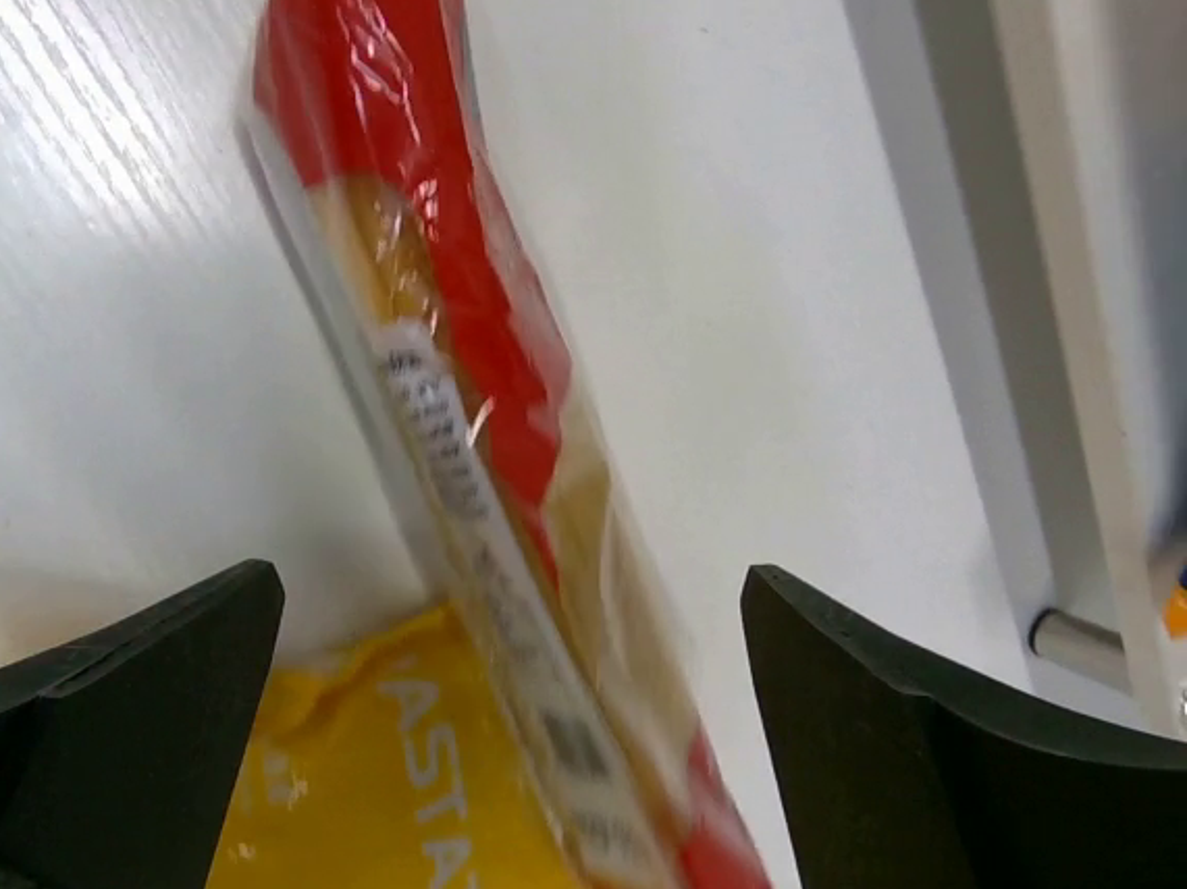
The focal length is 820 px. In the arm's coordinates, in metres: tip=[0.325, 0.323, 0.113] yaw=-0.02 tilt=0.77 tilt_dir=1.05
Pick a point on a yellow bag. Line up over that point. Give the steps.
Yellow bag: pixel (389, 850)
Where the gripper would land: (380, 477)
Gap right in the image ≈ -0.012 m
Gap up in the image ≈ -0.091 m
Image right, in the arm's axes = (cos(yaw), sin(yaw)) = (cos(-0.02), sin(-0.02)) = (1.000, -0.020)
Image up, in the arm's axes = (-sin(yaw), cos(yaw)) = (0.020, 1.000)
Move = gap right × image right + gap up × image up = -0.012 × (1.000, -0.020) + (-0.091) × (0.020, 1.000) = (-0.014, -0.091) m
New position = tip + move = (0.325, 0.323) + (-0.014, -0.091) = (0.311, 0.232) m
Distance to move = √((-0.014)² + (-0.091)²) = 0.092 m
Lined up already (within 0.02 m)? 0.092 ≥ 0.02, so no
